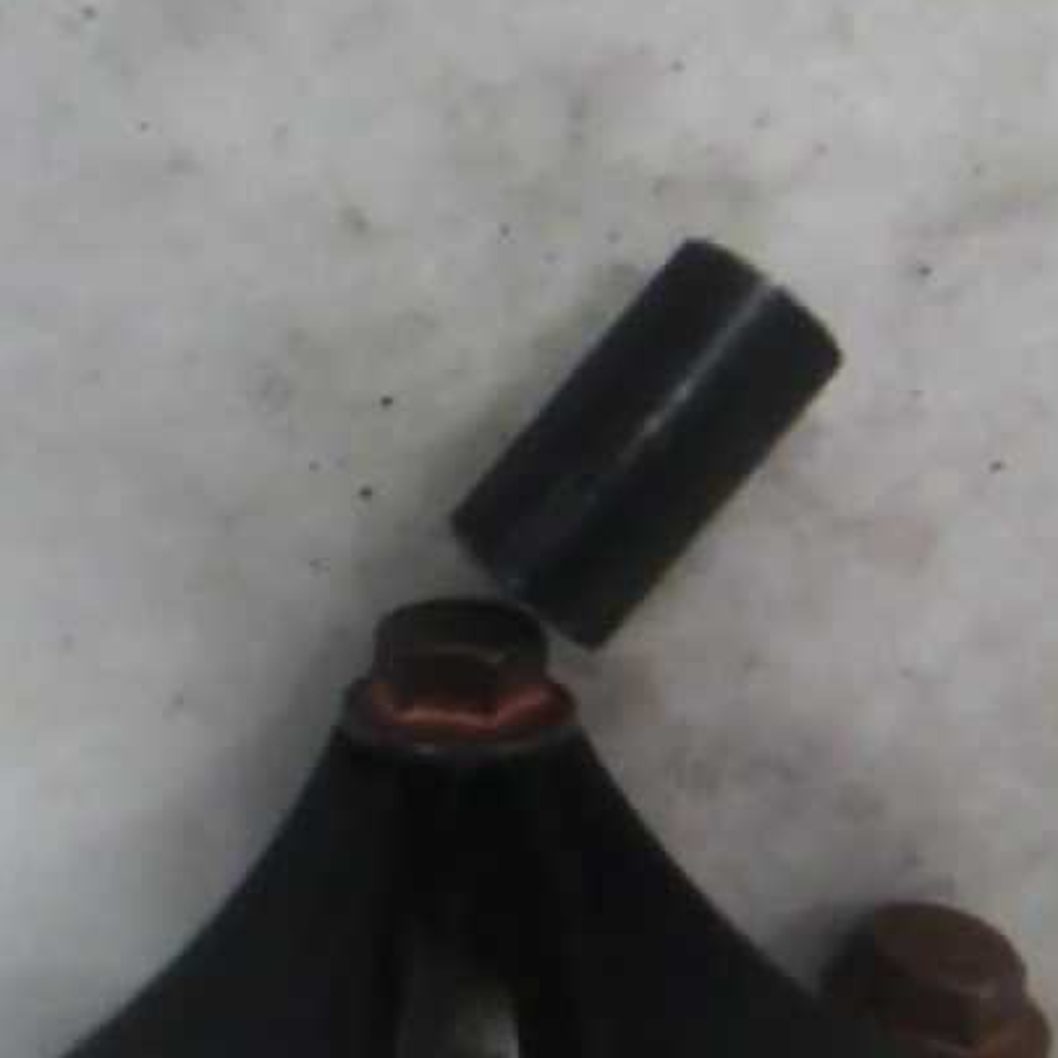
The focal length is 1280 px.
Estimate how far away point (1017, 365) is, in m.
0.13
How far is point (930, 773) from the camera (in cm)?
13.0
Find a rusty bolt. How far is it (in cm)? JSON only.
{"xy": [456, 679], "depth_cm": 10.5}
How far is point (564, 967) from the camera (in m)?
0.08
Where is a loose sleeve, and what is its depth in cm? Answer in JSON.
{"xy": [650, 443], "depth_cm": 10.6}
